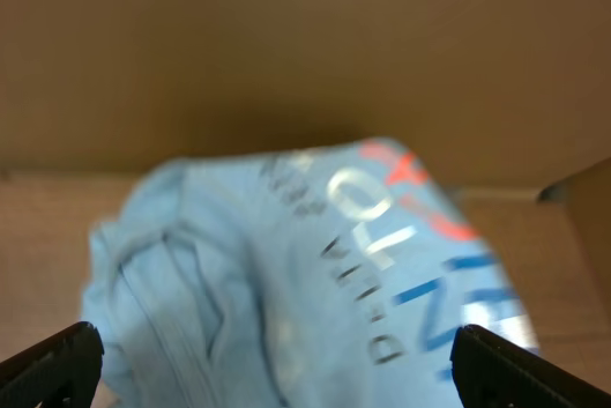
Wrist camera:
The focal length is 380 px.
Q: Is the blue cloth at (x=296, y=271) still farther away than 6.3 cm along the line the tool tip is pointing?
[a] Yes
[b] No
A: a
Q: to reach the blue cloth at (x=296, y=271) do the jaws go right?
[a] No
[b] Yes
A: b
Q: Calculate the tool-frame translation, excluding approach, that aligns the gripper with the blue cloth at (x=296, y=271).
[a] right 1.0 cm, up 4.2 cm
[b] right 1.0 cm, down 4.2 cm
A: b
